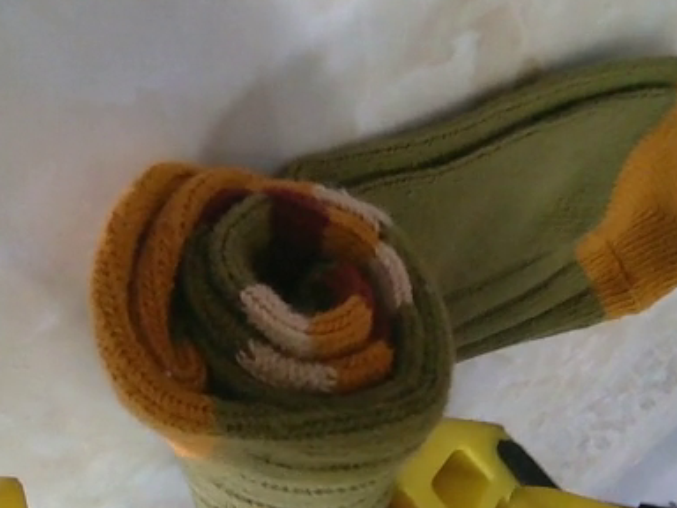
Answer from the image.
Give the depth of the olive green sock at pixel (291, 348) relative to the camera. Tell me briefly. The olive green sock at pixel (291, 348) sits about 3.6 inches away.
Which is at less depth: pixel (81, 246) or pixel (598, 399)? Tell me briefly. Pixel (81, 246) is the nearer one.
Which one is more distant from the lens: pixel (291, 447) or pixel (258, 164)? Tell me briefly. I'd go with pixel (258, 164).
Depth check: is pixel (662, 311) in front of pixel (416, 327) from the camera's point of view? nope
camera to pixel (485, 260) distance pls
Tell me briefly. 6.5 inches, roughly.
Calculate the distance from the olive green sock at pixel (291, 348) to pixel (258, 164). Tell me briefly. 1.5 inches or so.
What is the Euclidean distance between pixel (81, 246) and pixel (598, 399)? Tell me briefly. Estimated: 13.6 inches.
